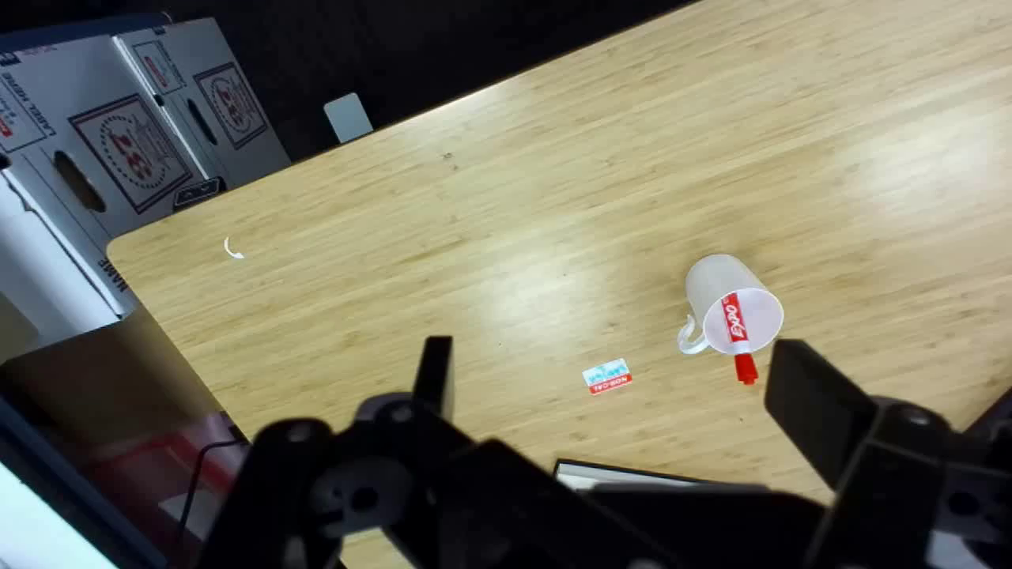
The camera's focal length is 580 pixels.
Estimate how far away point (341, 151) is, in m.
0.56
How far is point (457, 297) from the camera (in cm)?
63.9
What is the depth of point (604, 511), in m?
0.08
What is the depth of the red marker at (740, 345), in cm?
54.3
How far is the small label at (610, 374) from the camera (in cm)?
68.5
